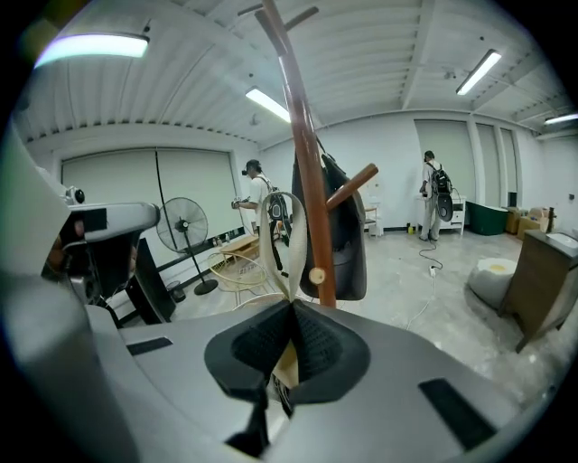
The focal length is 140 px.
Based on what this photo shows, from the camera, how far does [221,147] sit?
4072mm

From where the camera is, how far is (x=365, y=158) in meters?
4.16

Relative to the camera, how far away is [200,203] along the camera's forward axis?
3.99 metres

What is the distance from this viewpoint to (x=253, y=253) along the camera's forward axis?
374.8 centimetres

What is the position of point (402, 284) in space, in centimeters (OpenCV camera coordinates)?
(195.2, 89.6, 188.3)

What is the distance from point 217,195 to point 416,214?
23.667 feet

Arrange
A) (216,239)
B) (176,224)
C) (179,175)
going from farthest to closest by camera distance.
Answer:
(216,239) → (179,175) → (176,224)

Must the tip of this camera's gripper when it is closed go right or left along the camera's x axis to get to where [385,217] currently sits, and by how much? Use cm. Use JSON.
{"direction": "right", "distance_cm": 354.0}

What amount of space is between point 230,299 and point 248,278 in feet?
2.33

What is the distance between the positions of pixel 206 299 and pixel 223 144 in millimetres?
4869

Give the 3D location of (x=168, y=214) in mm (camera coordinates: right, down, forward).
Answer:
(-2612, -384, 2383)

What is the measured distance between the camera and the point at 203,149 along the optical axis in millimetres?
3756

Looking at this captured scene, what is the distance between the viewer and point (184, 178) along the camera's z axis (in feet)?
11.38

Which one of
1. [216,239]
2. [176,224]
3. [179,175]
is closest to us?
[176,224]

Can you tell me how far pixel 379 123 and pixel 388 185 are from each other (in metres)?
2.25

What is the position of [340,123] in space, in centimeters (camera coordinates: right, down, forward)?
(192.0, -405.4, 411.6)

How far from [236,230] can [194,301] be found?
3.39m

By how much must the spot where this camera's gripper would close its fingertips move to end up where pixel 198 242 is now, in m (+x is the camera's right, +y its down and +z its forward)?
(-2.055, 0.180, 2.660)

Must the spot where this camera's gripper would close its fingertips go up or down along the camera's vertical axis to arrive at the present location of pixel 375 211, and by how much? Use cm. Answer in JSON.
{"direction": "up", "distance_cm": 70.2}

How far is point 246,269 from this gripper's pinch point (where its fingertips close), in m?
3.59

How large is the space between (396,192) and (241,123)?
18.910 ft

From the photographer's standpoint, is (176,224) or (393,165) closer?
(176,224)

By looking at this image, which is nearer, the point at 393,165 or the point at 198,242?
the point at 198,242

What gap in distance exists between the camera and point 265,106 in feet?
7.78

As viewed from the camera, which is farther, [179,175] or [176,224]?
[179,175]

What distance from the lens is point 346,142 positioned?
428.3 centimetres

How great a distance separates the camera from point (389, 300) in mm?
1657
